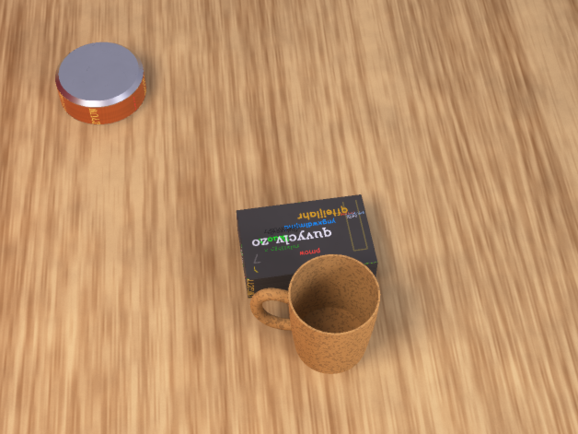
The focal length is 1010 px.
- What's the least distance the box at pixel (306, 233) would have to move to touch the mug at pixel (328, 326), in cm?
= 2
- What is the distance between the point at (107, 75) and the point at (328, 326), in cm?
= 33
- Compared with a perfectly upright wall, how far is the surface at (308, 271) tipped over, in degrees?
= 2
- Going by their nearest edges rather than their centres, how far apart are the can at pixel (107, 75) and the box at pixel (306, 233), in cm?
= 17
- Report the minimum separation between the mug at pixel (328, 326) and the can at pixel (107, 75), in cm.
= 26
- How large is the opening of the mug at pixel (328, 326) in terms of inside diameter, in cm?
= 7
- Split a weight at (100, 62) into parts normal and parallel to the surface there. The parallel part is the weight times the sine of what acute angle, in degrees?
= 0
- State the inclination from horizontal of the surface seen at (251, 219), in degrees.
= 0
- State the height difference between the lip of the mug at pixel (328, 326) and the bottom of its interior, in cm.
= 8
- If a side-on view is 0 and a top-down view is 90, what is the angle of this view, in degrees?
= 56
